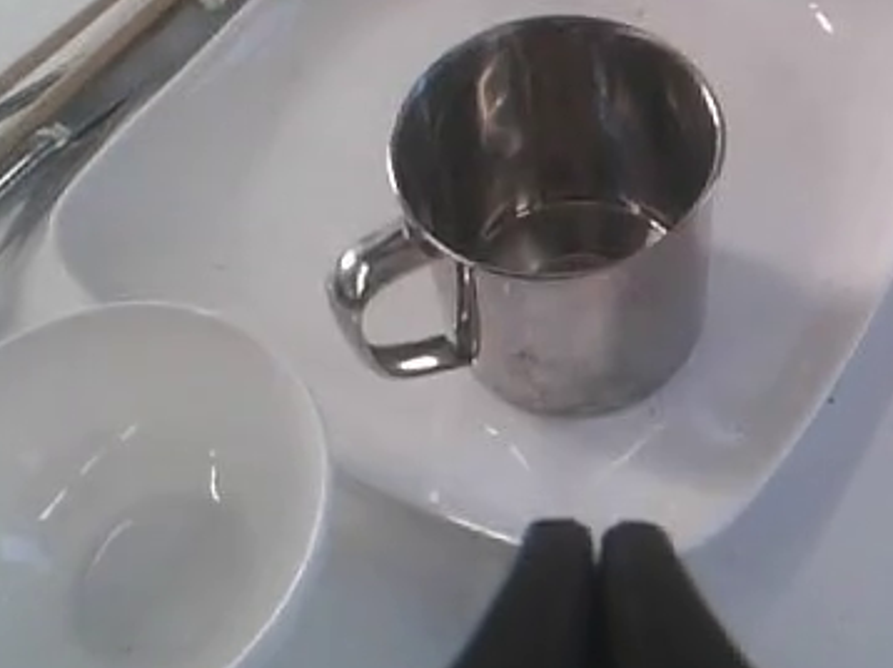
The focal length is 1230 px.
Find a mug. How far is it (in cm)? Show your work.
Location: (562, 140)
Opposite edges: (494, 392), (586, 19)
Size in pixels = √((586 − 494)² + (392 − 19)²) = 384 px
True size ≈ 10.2 cm
Distance = focal length × true size ÷ size in pixels = 1230 × 10.2 ÷ 384 = 32.7 cm
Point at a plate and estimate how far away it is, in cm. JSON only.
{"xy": [223, 203], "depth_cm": 39.2}
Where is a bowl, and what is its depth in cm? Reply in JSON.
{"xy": [91, 527], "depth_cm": 31.4}
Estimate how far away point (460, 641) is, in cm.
31.2
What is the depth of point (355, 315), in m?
0.287
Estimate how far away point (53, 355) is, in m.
0.299
